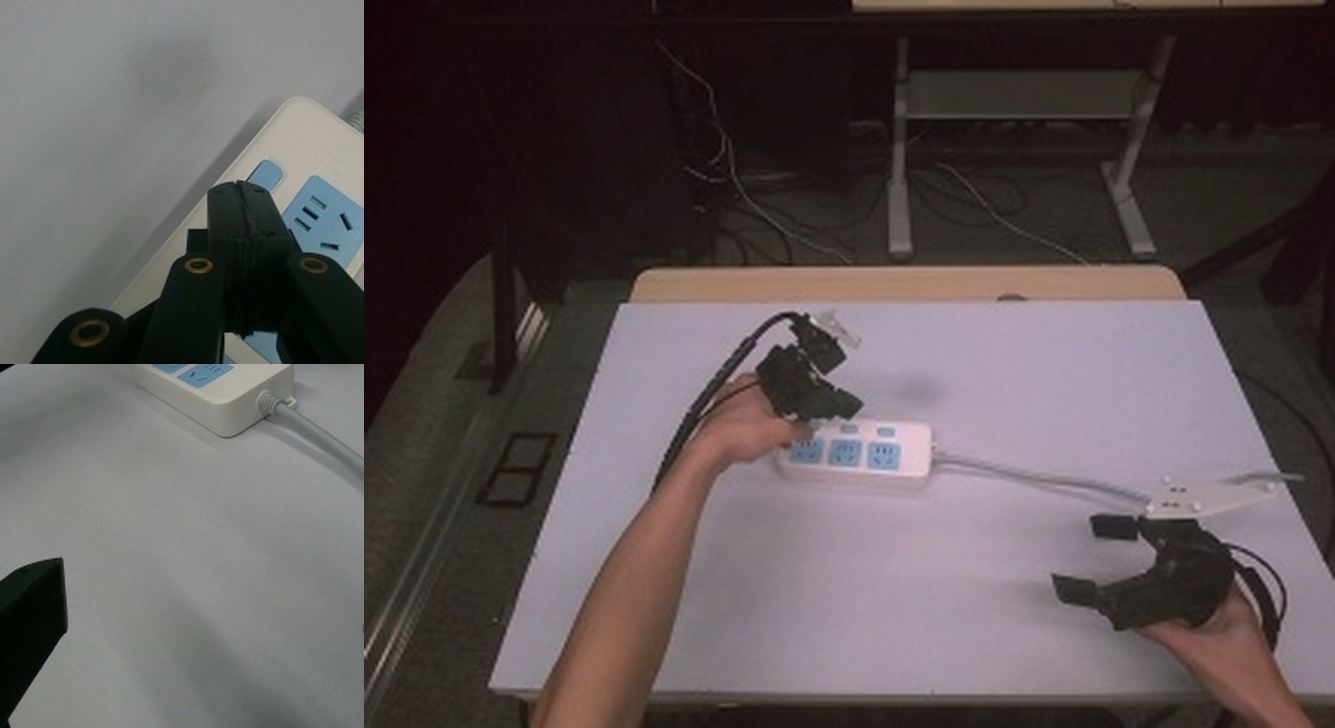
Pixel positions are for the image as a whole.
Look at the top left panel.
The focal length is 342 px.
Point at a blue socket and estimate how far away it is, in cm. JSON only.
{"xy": [328, 225], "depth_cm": 14.8}
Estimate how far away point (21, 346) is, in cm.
15.4
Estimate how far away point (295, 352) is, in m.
0.07
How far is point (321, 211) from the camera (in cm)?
15.0
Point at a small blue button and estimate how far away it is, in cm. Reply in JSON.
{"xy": [265, 173], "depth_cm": 15.4}
